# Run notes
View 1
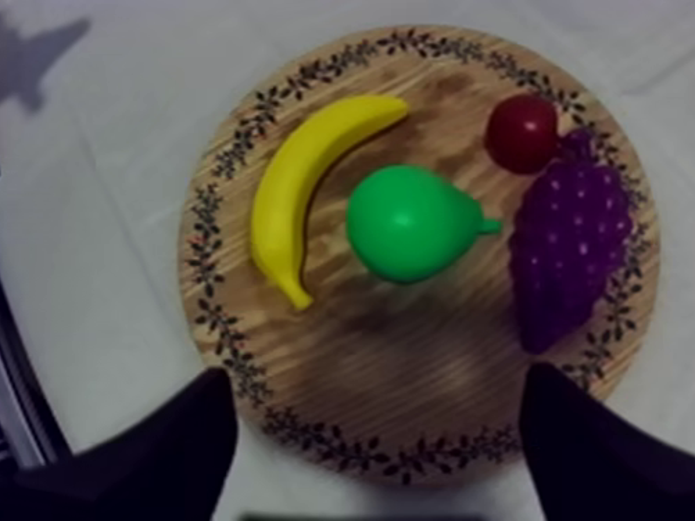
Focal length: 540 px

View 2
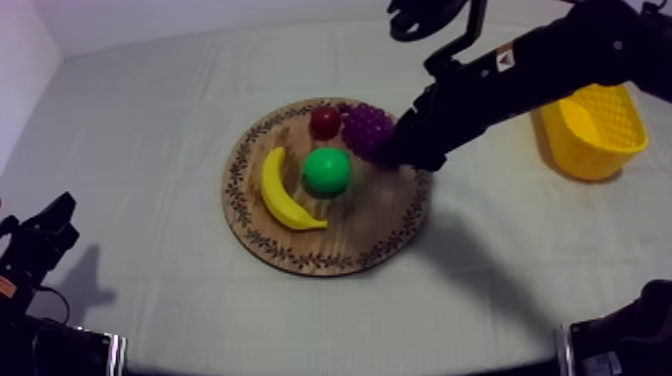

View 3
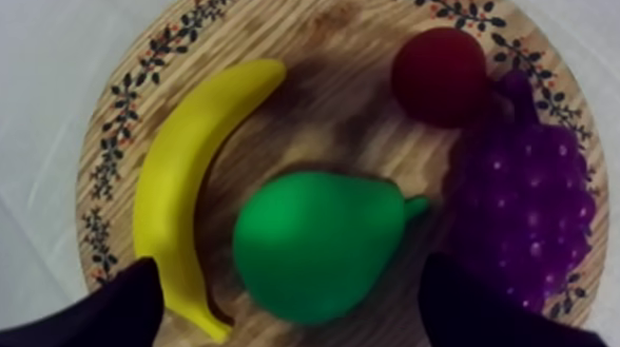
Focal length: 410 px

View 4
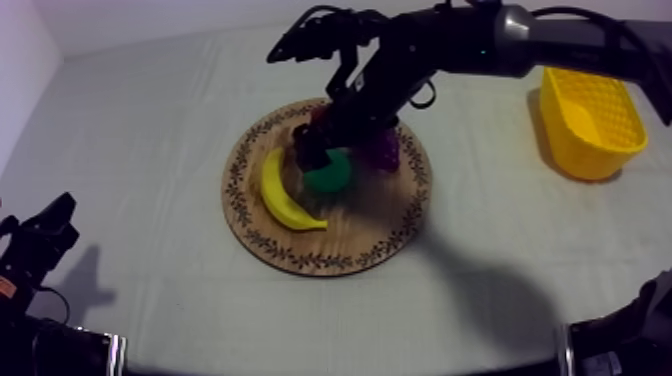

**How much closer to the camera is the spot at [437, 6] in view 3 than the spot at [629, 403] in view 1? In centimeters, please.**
8.0 cm

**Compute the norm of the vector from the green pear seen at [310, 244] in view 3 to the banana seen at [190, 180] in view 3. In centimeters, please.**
7.1 cm

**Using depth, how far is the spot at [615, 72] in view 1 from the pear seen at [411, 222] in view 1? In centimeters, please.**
21.1 cm

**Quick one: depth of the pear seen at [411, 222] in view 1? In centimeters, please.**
27.5 cm

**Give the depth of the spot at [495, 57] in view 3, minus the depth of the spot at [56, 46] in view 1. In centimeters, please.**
-23.9 cm

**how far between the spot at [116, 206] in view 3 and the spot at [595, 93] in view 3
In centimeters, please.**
28.6 cm

